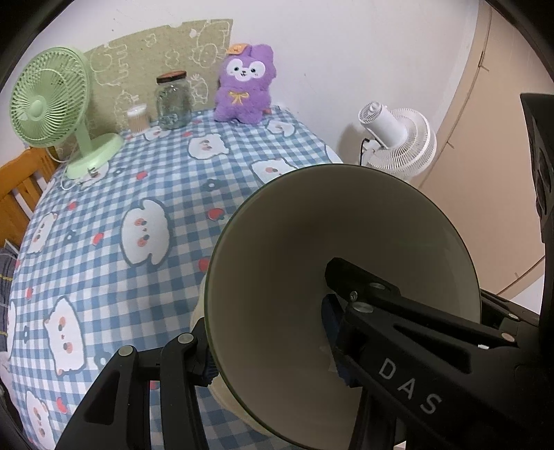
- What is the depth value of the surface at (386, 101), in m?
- 0.633m
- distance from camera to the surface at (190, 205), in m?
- 0.279m
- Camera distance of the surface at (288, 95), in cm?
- 53.4cm
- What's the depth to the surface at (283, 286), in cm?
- 10.3cm
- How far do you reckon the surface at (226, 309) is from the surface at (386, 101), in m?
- 0.927m
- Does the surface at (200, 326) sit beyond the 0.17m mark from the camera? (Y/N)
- N
